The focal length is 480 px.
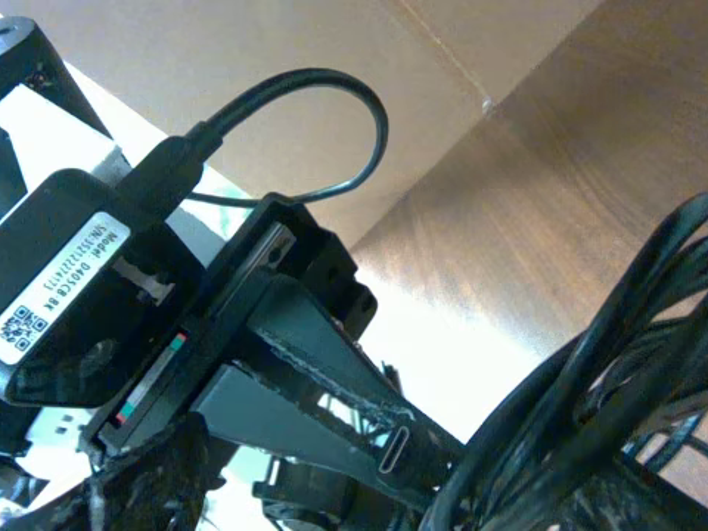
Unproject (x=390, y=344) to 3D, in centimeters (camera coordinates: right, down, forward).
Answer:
(5.2, 11.1, 67.5)

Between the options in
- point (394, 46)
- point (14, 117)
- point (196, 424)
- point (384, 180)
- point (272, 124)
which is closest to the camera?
point (196, 424)

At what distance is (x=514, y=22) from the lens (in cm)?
74.4

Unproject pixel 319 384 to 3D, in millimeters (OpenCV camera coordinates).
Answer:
(-10, 36, 146)

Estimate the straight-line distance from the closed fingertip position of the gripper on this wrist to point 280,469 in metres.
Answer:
0.343

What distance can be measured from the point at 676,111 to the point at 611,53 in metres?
0.195

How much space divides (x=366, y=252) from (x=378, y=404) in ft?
2.487

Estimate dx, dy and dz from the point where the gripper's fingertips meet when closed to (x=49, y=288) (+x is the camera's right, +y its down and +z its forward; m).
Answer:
(-0.065, -0.030, 0.002)

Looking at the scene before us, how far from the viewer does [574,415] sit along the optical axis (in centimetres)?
8.9

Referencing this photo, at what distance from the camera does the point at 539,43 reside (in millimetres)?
763

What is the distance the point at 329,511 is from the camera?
39.7 cm

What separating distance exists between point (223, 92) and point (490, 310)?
54.5 cm

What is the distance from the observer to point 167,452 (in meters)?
0.078

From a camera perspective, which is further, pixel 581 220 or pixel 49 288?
pixel 581 220

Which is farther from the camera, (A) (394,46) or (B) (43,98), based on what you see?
(A) (394,46)

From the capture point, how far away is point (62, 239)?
0.099 meters

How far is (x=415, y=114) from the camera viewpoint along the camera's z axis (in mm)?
818

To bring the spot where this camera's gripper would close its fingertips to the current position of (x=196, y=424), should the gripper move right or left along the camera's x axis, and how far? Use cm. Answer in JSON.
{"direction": "left", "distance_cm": 3.5}

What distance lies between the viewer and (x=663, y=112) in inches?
20.16

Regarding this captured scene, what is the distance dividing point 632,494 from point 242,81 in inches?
31.90

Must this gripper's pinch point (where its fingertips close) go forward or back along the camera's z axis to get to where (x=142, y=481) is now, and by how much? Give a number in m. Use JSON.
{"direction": "back", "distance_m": 0.024}

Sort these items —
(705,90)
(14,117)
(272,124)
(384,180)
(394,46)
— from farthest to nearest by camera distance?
(384,180) > (272,124) > (394,46) > (705,90) > (14,117)

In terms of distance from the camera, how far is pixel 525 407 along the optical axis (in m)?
0.095

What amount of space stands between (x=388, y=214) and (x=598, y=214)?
0.451m

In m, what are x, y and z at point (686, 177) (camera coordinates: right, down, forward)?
(0.325, -0.086, 0.444)

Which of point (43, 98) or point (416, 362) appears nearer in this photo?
point (43, 98)

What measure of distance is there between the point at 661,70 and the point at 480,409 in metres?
0.458
